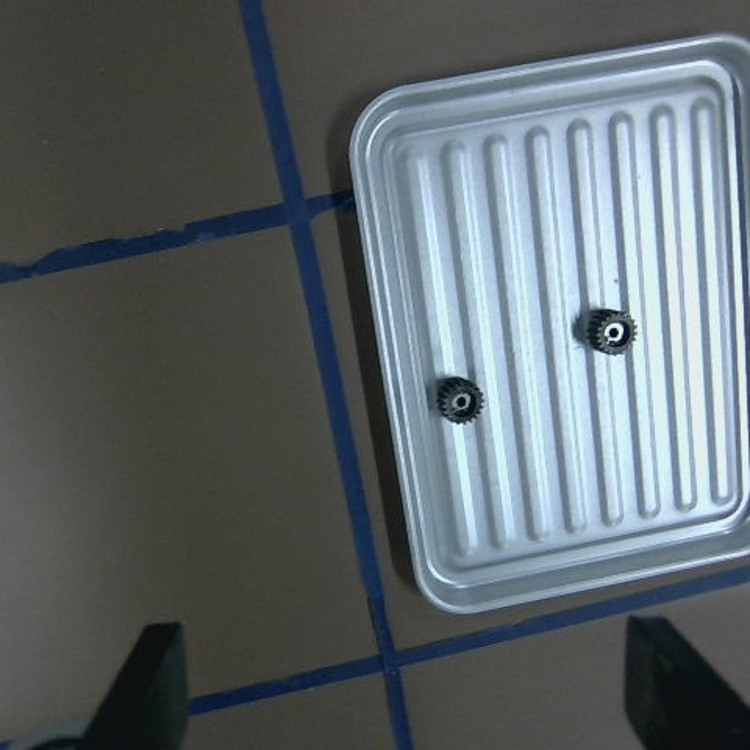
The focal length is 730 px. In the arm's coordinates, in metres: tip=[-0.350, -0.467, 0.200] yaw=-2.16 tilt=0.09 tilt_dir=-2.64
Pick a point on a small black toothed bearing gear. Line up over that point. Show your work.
Small black toothed bearing gear: pixel (613, 328)
Where the gripper would land: (338, 428)
Error right in the image ≈ 0.137 m
Error up in the image ≈ 0.046 m
Image right, in the arm's axes = (cos(yaw), sin(yaw)) = (cos(-2.16), sin(-2.16)) = (-0.556, -0.831)
Image up, in the arm's axes = (-sin(yaw), cos(yaw)) = (0.831, -0.556)
Move = error right × image right + error up × image up = 0.137 × (-0.556, -0.831) + 0.046 × (0.831, -0.556) = (-0.038, -0.139) m
Target = tip + move = (-0.350, -0.467) + (-0.038, -0.139) = (-0.388, -0.606) m
Length of the move = √((-0.038)² + (-0.139)²) = 0.144 m
Lined up before the move (within 0.02 m)? 0.144 ≥ 0.02, so no
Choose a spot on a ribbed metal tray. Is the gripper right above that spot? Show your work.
Ribbed metal tray: pixel (533, 196)
Where the gripper would land: (338, 428)
Error right in the image ≈ 0.096 m
Error up in the image ≈ 0.111 m
Image right, in the arm's axes = (cos(yaw), sin(yaw)) = (cos(-2.16), sin(-2.16)) = (-0.556, -0.831)
Image up, in the arm's axes = (-sin(yaw), cos(yaw)) = (0.831, -0.556)
Move = error right × image right + error up × image up = 0.096 × (-0.556, -0.831) + 0.111 × (0.831, -0.556) = (0.039, -0.141) m
Target = tip + move = (-0.350, -0.467) + (0.039, -0.141) = (-0.311, -0.608) m
Length of the move = √(0.039² + (-0.141)²) = 0.146 m
Lined up (within 0.02 m)? 0.146 ≥ 0.02, so no
